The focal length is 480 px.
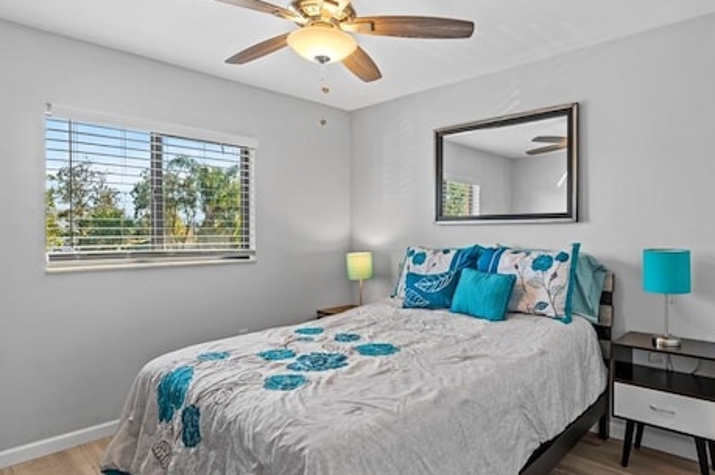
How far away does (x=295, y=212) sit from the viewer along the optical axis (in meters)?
4.27

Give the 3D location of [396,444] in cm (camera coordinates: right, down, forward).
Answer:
(13, 65, 153)

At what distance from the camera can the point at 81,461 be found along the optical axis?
2.94 m

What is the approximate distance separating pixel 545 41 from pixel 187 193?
2.72 metres

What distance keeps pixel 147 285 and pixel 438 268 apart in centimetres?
202

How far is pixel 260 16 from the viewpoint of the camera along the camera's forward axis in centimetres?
273

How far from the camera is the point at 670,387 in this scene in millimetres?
2419

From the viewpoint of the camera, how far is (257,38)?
3022 mm

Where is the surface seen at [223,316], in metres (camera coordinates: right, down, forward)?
(-1.01, 0.60, 3.80)

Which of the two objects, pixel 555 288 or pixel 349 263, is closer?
pixel 555 288

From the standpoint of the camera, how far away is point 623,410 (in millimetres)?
2555

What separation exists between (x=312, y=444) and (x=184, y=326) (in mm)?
2405

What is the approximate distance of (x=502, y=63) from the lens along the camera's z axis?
3358 mm

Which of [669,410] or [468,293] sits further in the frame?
[468,293]

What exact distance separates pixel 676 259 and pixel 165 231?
3.25 metres

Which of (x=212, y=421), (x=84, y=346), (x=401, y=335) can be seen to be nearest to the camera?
(x=212, y=421)

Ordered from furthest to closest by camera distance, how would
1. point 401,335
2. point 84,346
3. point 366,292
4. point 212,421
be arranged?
point 366,292 > point 84,346 > point 401,335 > point 212,421

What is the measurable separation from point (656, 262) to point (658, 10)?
139cm

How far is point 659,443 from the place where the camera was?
2754mm

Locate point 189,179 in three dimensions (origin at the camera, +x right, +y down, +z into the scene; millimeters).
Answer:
(-1236, -431, 3701)

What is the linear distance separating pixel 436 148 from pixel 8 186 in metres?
2.84

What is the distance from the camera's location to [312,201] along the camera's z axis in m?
4.41

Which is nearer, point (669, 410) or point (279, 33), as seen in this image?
point (669, 410)
